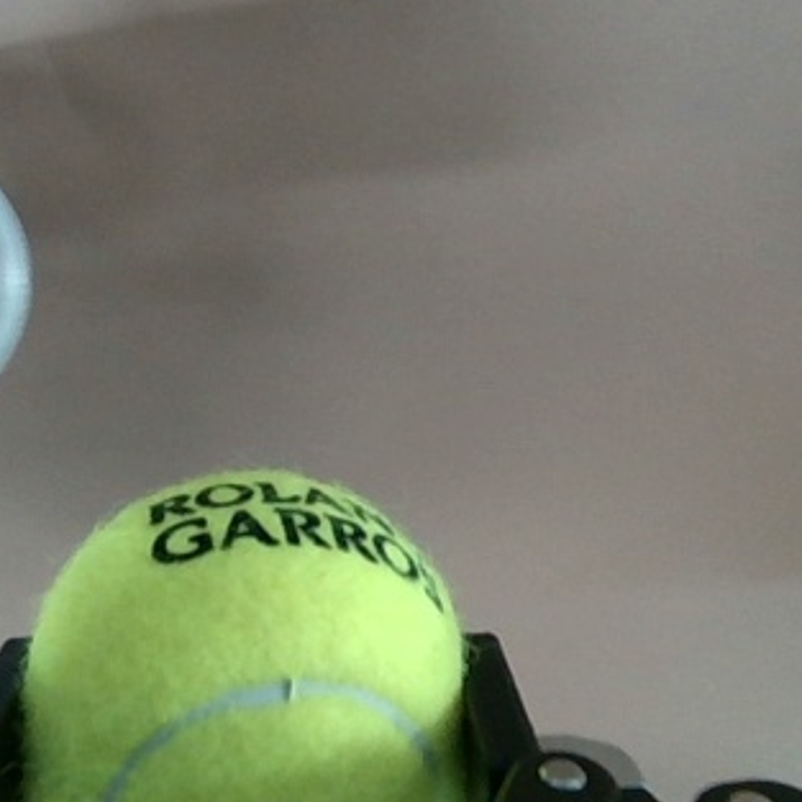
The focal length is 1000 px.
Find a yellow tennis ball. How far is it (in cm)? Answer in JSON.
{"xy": [244, 675], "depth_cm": 11.9}
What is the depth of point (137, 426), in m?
0.48
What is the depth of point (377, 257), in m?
0.42
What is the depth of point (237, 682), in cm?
11.9
